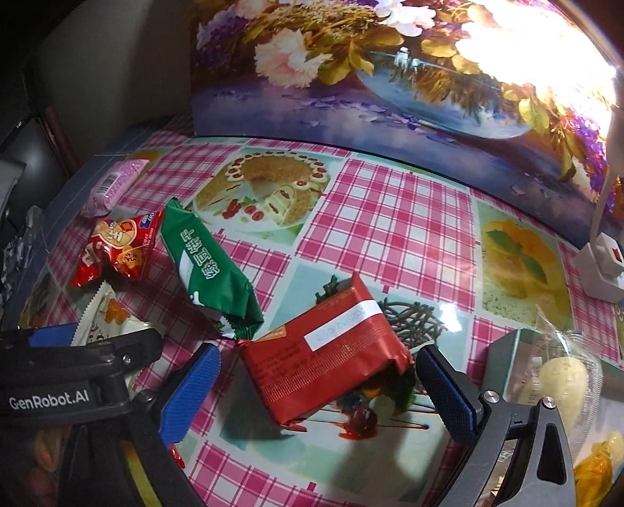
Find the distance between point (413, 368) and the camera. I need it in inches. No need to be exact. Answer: That's 5 inches.
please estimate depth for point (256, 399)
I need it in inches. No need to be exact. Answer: Its depth is about 4 inches.
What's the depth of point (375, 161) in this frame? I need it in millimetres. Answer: Close to 208 millimetres.
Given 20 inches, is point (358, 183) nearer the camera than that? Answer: Yep.
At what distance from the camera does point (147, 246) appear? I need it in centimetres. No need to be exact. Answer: That's 15 centimetres.
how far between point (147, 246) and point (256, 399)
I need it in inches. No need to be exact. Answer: Just about 6 inches.
